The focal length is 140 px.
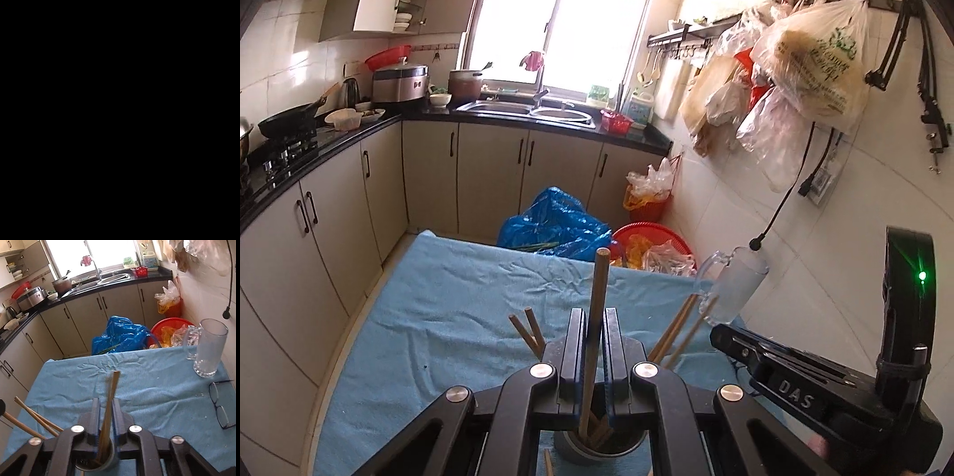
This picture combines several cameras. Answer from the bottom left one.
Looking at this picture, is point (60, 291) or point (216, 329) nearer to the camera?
point (216, 329)

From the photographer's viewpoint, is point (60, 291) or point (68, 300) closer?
point (68, 300)

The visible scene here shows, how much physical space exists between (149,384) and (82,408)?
20.3 cm

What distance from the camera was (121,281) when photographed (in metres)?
1.140

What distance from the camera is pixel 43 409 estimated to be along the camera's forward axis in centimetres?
38.0

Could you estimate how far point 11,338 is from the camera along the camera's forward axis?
0.925m

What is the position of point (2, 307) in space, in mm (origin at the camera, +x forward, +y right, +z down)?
(1243, -1469, -699)

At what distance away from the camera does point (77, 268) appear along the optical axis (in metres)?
1.540

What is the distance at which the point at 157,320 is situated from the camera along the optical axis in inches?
53.09

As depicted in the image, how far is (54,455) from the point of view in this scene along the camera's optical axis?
0.049 metres

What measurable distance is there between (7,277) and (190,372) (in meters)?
1.900

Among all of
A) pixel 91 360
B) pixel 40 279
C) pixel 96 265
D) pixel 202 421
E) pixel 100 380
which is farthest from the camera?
pixel 40 279

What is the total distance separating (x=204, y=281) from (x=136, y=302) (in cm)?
77.2

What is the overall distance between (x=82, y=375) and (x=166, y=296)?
878mm

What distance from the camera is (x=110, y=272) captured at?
145.6 cm

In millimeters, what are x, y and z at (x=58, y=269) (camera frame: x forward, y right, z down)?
(1520, -783, -1264)

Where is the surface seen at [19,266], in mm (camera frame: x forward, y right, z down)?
(1262, -1342, -1365)

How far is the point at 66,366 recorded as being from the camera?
518 millimetres

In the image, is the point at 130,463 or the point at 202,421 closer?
the point at 130,463

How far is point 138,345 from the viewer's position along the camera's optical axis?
0.662 m

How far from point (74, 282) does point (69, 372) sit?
1.613 metres

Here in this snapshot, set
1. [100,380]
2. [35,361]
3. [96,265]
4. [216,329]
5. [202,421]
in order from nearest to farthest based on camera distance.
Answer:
[202,421] < [216,329] < [100,380] < [35,361] < [96,265]

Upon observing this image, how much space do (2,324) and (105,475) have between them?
186.7 cm
